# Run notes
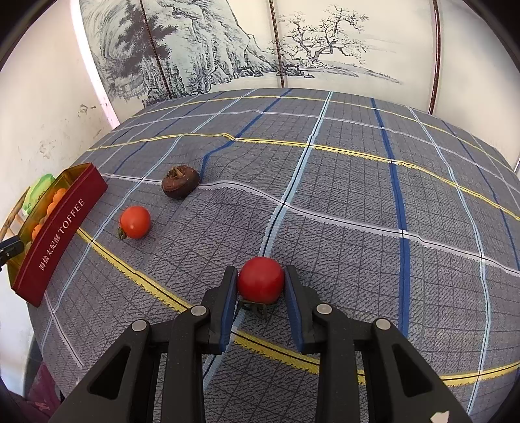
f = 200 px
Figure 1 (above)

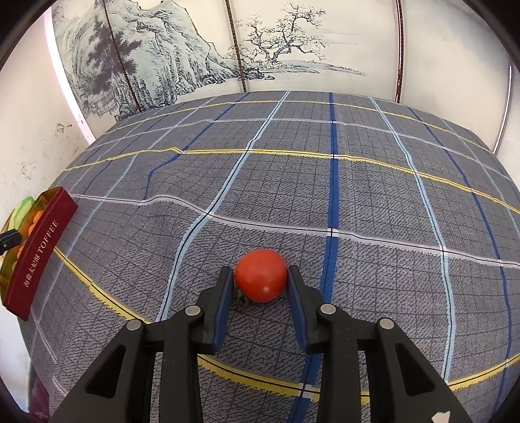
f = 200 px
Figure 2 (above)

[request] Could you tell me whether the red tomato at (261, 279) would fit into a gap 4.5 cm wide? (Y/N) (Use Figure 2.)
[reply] Y.
